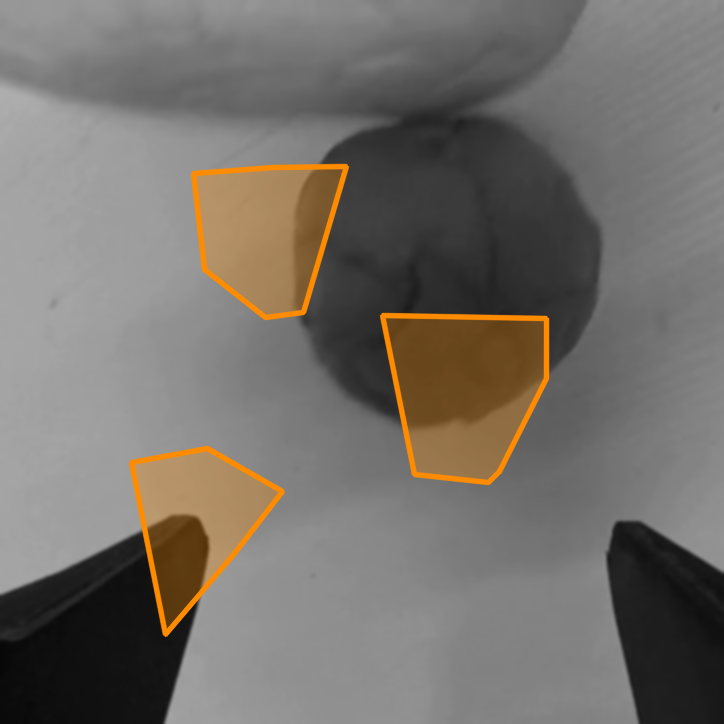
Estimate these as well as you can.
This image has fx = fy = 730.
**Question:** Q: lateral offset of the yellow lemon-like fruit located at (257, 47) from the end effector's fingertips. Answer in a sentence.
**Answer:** The lateral offset of the yellow lemon-like fruit located at (257, 47) from the gripper fingertips is 2.3 centimeters to the left.

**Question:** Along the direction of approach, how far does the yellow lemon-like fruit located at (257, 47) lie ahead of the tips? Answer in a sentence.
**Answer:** The gripper's remaining advance to be level with the yellow lemon-like fruit located at (257, 47) is 4.7 centimeters.

